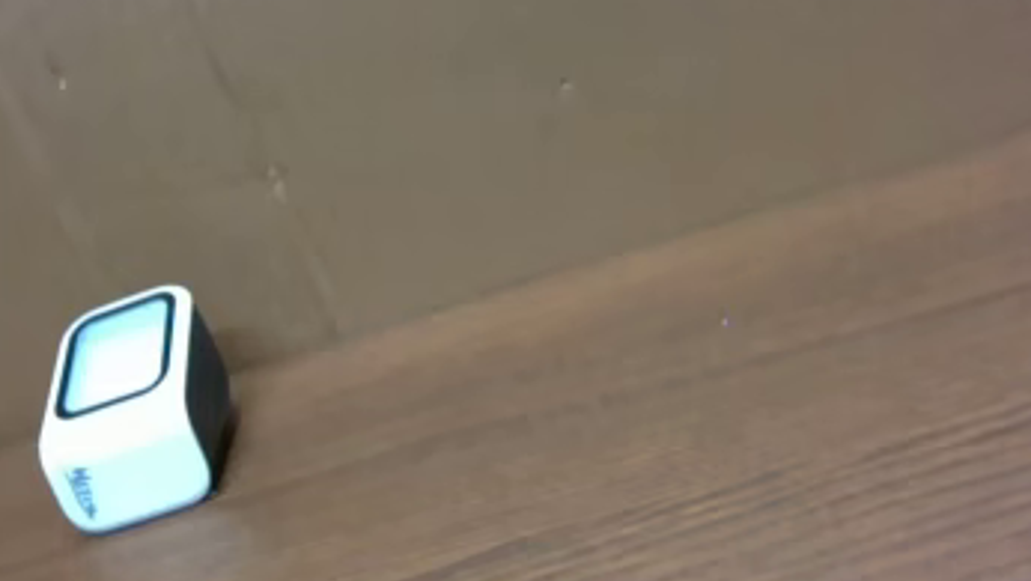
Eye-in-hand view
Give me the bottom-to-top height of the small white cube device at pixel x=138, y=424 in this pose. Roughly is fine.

9 cm.

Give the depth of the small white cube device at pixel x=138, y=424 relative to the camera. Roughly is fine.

52 cm.

